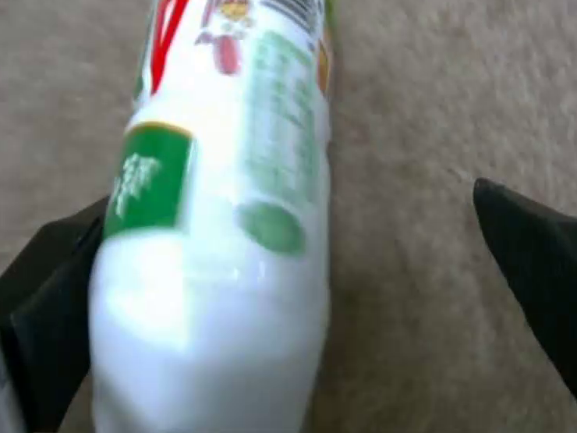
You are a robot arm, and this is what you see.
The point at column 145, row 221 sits 7.7 cm from the camera.
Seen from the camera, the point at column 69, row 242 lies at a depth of 8.8 cm.
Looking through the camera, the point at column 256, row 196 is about 8.4 cm away.
